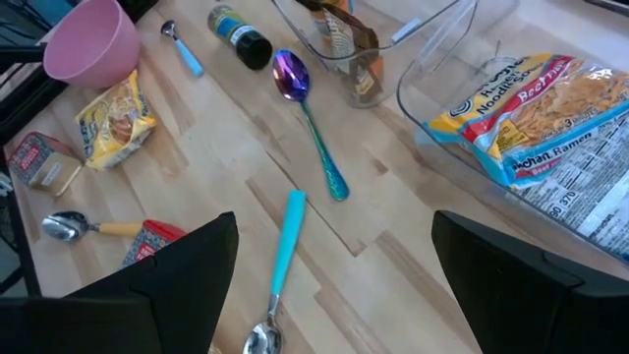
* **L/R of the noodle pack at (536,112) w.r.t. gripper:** right
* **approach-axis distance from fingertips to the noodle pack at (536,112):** 16cm
